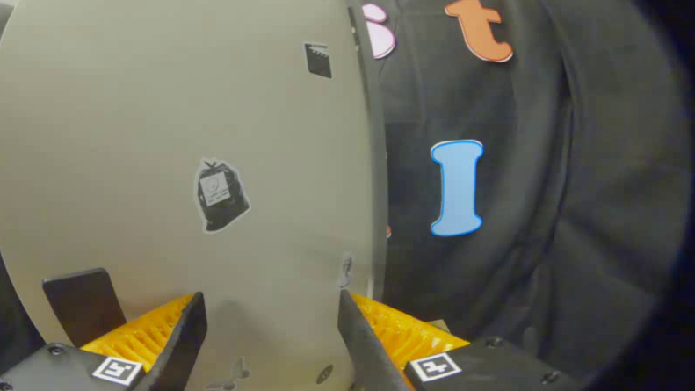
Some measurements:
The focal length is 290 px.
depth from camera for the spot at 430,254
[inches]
33.1
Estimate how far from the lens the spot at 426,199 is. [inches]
32.0
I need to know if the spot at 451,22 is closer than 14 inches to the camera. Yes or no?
No.
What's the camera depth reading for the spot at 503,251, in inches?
31.6
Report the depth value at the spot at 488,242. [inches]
31.7
